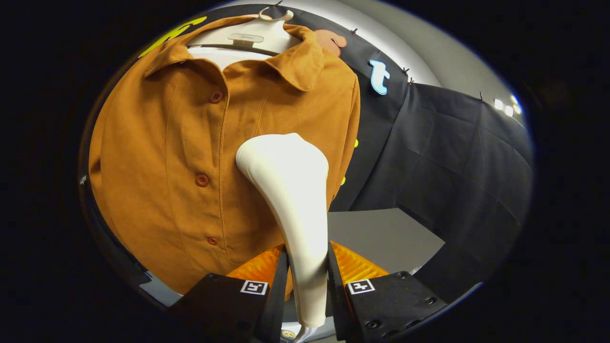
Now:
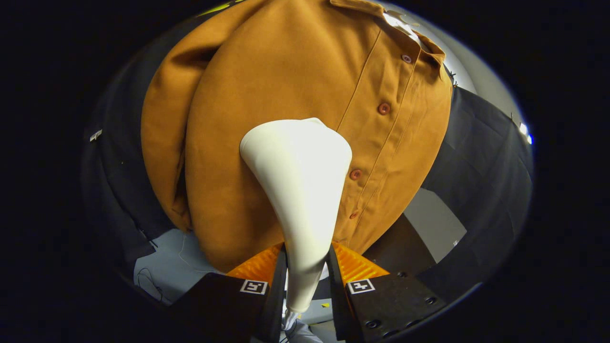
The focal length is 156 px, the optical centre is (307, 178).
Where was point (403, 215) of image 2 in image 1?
hidden
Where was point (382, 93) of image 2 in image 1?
[189, 165]
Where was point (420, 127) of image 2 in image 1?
hidden
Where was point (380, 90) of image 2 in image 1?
[185, 163]
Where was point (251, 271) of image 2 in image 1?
on the gripper
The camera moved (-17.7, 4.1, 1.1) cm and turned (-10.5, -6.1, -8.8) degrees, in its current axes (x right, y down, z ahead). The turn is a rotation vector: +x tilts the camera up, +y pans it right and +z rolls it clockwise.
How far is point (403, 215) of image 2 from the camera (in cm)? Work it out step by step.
Same point in image 1: hidden, so can't triangulate
Depth ~ 27.3 cm
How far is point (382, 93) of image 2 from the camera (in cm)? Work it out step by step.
Same point in image 1: (189, 165)
Lens distortion: too large to triangulate
Depth ~ 12.1 cm
